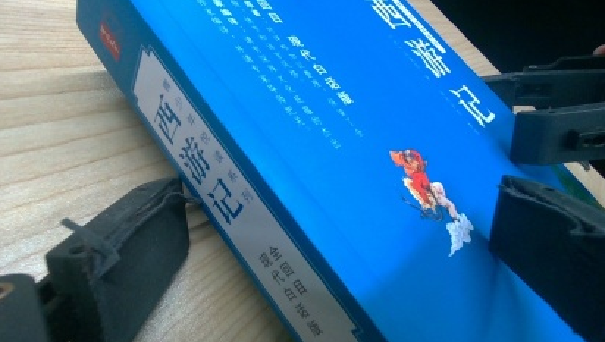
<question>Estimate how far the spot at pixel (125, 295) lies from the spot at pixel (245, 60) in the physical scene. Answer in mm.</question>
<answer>63</answer>
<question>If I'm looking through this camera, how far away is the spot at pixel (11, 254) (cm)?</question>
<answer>7.8</answer>
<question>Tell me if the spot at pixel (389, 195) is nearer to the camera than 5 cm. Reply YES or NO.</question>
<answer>NO</answer>
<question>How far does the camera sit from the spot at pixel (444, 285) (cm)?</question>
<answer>7.0</answer>
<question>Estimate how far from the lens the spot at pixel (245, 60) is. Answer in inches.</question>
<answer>3.4</answer>
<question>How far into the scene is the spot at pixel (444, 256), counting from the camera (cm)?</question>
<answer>7.5</answer>
